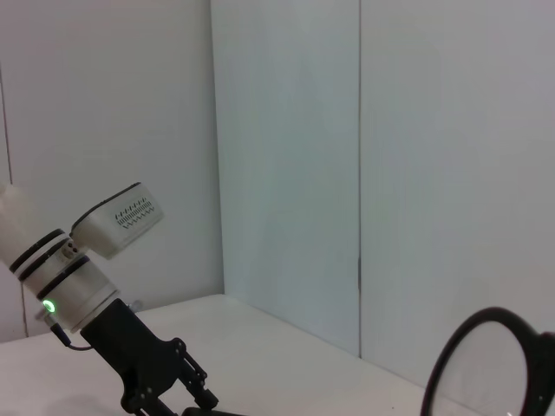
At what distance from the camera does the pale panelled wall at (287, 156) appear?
About 35 inches.
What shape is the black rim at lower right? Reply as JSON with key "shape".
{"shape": "oval"}
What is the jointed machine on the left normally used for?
It is a robot arm, used for gripping and moving objects.
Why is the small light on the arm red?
The small light on the arm is green, not red.
